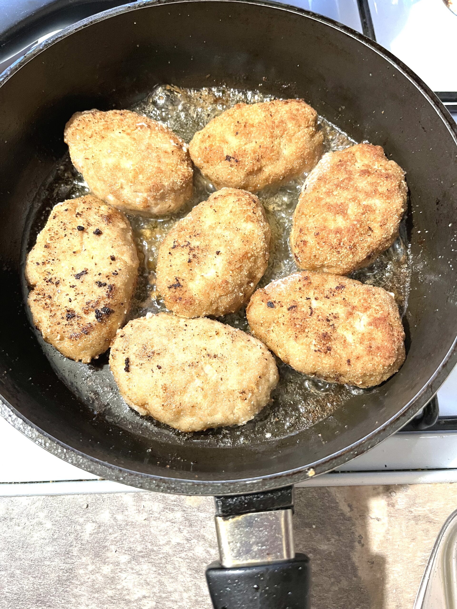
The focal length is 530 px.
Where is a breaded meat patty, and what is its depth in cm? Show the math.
Position in the image: (191, 371)
Edges: (110, 356), (274, 386)
Span in pixels = √((274 - 110)² + (386 - 356)²) = 167 px
Actual span ≈ 9.2 cm
Depth = focal length × actual span / span in pixels = 530 × 9.2 / 167 = 29.2 cm
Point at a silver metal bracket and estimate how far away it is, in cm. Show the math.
Position in the image: (255, 537)
Edges: (217, 542), (293, 533)
Span in pixels = √((293 - 217)² + (542 - 533)²) = 77 px
Actual span ≈ 3.7 cm
Depth = focal length × actual span / span in pixels = 530 × 3.7 / 77 = 25.5 cm
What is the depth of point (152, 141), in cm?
31.8
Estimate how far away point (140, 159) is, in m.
0.31
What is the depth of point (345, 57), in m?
0.32
